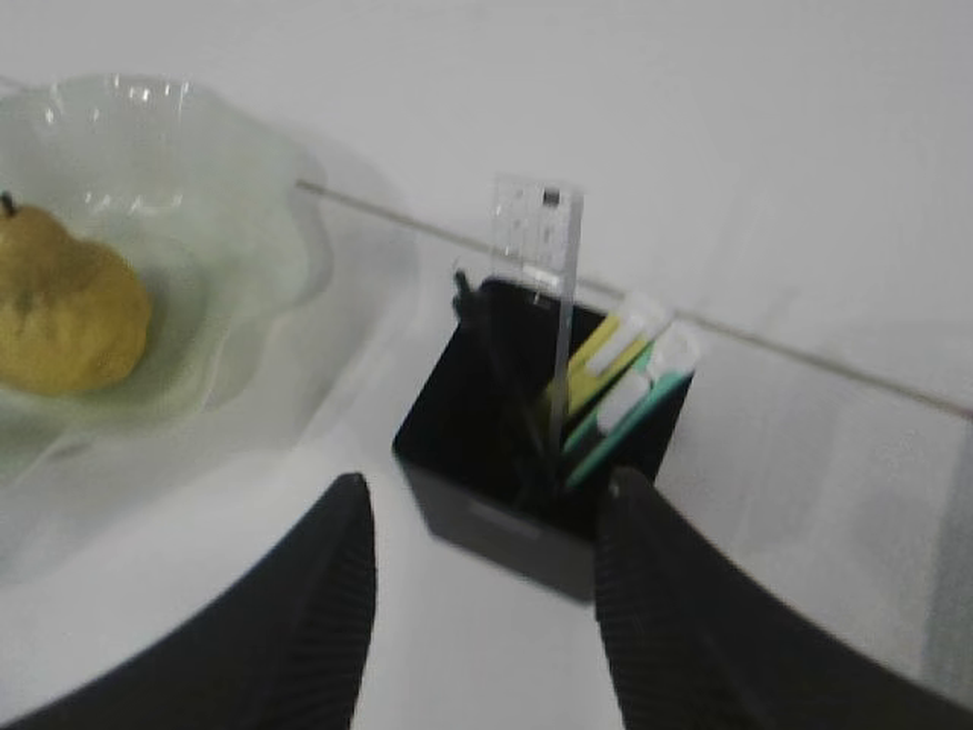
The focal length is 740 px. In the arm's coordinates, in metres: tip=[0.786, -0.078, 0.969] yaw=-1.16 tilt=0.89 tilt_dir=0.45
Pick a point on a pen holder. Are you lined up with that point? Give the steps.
Pen holder: at (453, 449)
Going straight down, the gripper lands at: (499, 621)
Offset right in the image ≈ -0.014 m
Offset up in the image ≈ 0.049 m
Image right, in the arm's axes = (cos(yaw), sin(yaw)) = (cos(-1.16), sin(-1.16)) = (0.399, -0.917)
Image up, in the arm's axes = (-sin(yaw), cos(yaw)) = (0.917, 0.399)
Move = offset right × image right + offset up × image up = -0.014 × (0.399, -0.917) + 0.049 × (0.917, 0.399) = (0.039, 0.032) m
Target = tip + move = (0.786, -0.078) + (0.039, 0.032) = (0.825, -0.046) m
Distance to move = √(0.039² + 0.032²) = 0.050 m
Lined up (within 0.02 m)? 0.050 ≥ 0.02, so no
